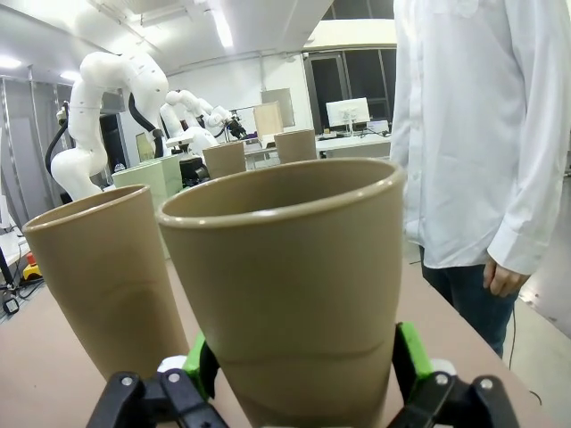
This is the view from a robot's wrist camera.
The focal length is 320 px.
Question: Find the distance between the tan cup at (281, 284) and the camera. In inches, please.
Answer: I'd estimate 2.7 inches.

Question: Does pixel (51, 259) lie beyond 10 inches of the camera? (yes/no)
Answer: no

Question: Give me the direct distance from the tan cup at (281, 284) to pixel (44, 265). In inches, please.
Answer: Looks like 5.7 inches.

Question: what depth is pixel (44, 265) at
In inches, please.
Answer: The depth is 5.3 inches.

Question: Which has more distance from the camera: pixel (36, 57) or pixel (290, 321)?
Answer: Pixel (36, 57) lies farther out.

Question: Which one is deeper in the image, pixel (480, 60) or pixel (313, 87)?
Answer: I think pixel (313, 87).

Question: what is distance of pixel (390, 29) to the camera
In inches, please.
Answer: 213.1 inches from the camera.

